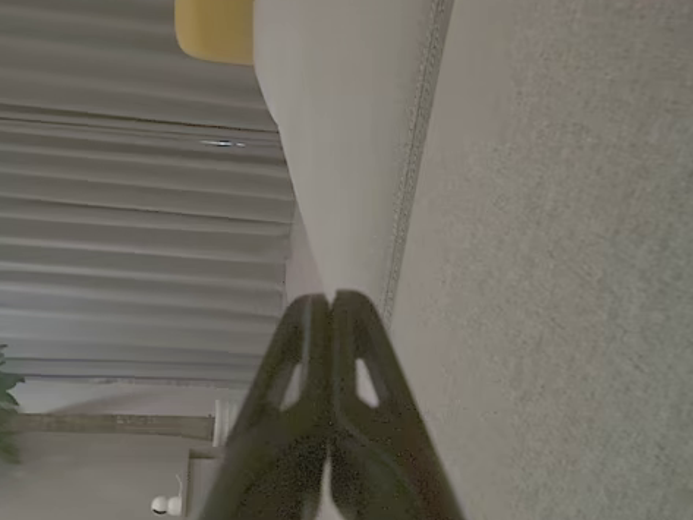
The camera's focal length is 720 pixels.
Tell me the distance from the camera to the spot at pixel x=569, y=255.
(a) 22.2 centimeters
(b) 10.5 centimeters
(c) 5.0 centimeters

(a) 22.2 centimeters

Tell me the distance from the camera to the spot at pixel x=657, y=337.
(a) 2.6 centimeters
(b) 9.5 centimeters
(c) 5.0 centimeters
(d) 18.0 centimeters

(d) 18.0 centimeters

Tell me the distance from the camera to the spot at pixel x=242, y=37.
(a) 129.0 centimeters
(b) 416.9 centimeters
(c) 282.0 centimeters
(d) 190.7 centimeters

(c) 282.0 centimeters

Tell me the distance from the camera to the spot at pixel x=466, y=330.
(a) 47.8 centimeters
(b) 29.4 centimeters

(b) 29.4 centimeters

